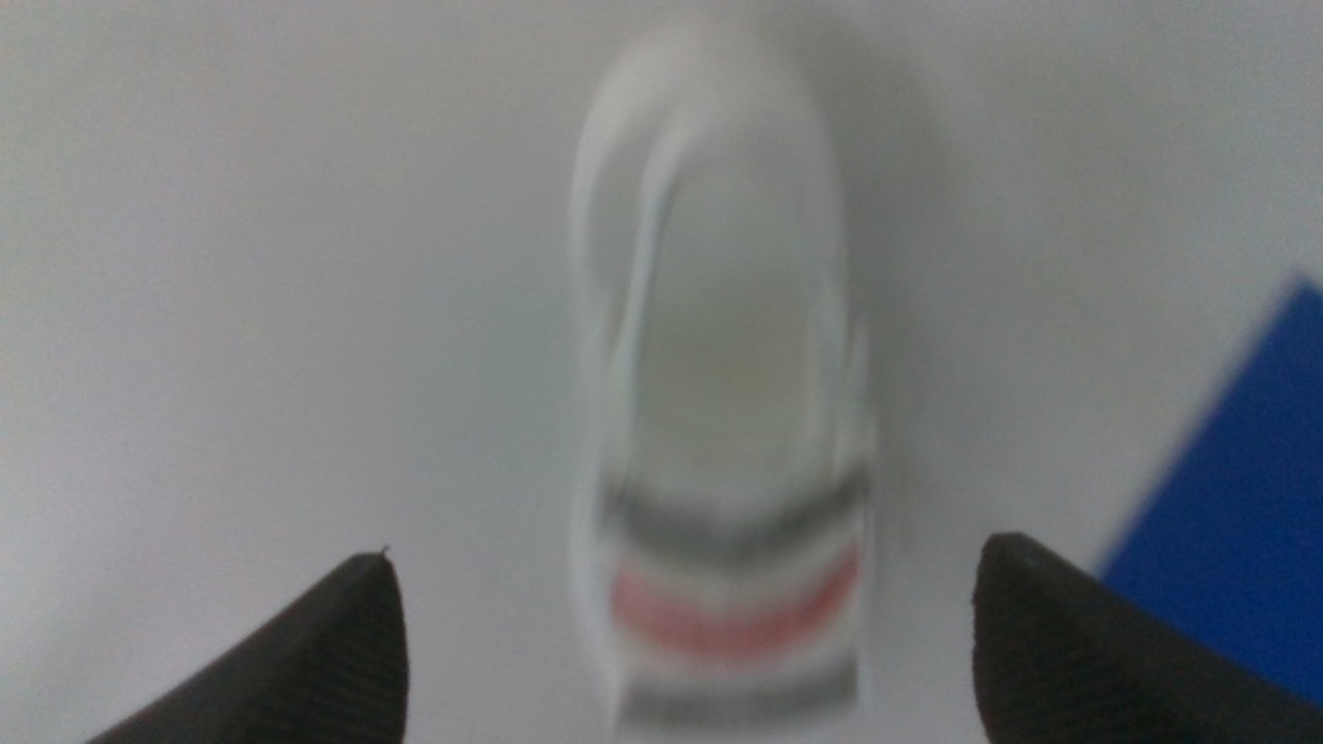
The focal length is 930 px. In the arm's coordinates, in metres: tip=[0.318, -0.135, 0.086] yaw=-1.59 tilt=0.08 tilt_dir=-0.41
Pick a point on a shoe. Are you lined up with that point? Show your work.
Shoe: at (722, 391)
Spot straight below the gripper: (677, 434)
Error right in the picture ≈ 0.009 m
Error up in the picture ≈ 0.007 m
Picture right, in the arm's axes = (cos(yaw), sin(yaw)) = (cos(-1.59), sin(-1.59)) = (-0.019, -1.000)
Picture up, in the arm's axes = (-sin(yaw), cos(yaw)) = (1.000, -0.019)
Move = error right × picture right + error up × picture up = 0.009 × (-0.019, -1.000) + 0.007 × (1.000, -0.019) = (0.007, -0.009) m
Target = tip + move = (0.318, -0.135) + (0.007, -0.009) = (0.325, -0.144) m
Distance to move = √(0.007² + (-0.009)²) = 0.011 m
Lined up (within 0.02 m)? 0.011 < 0.02, so yes
